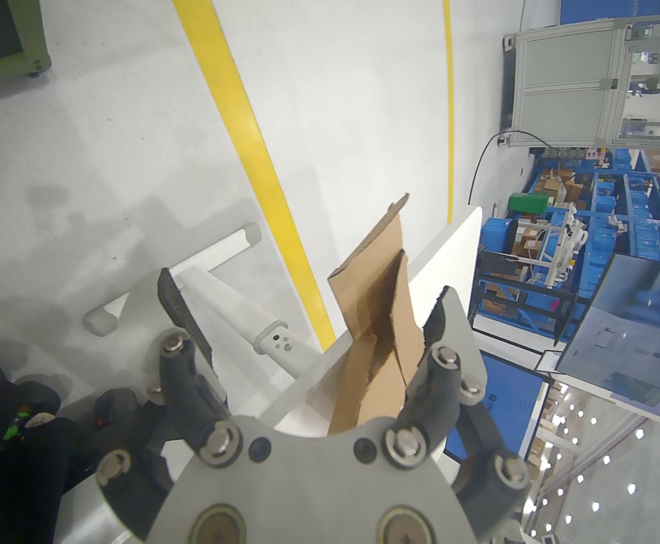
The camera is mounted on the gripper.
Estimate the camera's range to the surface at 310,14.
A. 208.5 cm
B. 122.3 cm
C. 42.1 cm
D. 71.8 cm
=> D
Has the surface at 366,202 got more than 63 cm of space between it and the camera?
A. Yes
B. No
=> A
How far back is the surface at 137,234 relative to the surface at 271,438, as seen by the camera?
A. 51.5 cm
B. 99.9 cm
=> A
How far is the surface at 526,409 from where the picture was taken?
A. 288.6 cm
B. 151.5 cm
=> A
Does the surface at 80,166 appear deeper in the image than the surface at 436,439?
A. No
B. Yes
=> B
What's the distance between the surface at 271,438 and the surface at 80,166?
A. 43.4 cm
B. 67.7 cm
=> B
